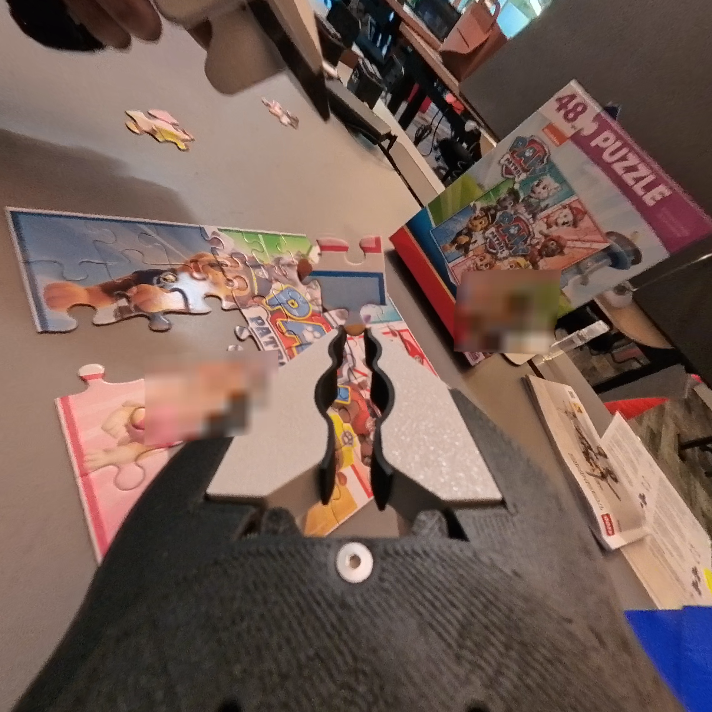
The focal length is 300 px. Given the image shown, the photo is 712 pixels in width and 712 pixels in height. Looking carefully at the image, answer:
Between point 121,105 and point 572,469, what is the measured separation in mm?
556

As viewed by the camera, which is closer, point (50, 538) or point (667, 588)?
point (50, 538)

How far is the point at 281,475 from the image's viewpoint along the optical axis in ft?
0.222

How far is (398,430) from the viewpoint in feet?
0.261

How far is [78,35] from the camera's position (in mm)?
162

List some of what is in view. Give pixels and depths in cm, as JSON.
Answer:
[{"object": "puzzle box", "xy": [539, 216], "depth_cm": 28.5}, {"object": "part-built puzzle", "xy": [154, 269], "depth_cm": 19.0}, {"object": "grey bench", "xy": [250, 185], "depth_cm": 28.7}]

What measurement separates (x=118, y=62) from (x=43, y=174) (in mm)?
178

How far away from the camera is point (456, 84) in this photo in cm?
159.2

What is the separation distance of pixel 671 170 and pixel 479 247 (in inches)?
7.40

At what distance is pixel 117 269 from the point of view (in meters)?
0.177

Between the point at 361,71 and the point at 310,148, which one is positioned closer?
the point at 310,148

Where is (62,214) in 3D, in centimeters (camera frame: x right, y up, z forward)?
(-17.2, 8.3, 17.5)

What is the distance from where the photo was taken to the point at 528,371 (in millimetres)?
422

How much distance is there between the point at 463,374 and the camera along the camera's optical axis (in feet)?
1.068

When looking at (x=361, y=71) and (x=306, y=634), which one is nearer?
(x=306, y=634)

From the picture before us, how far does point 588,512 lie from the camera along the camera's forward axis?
0.326 metres

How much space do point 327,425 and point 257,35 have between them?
23.5 centimetres

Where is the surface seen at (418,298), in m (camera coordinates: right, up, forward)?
(0.074, 0.068, 0.354)
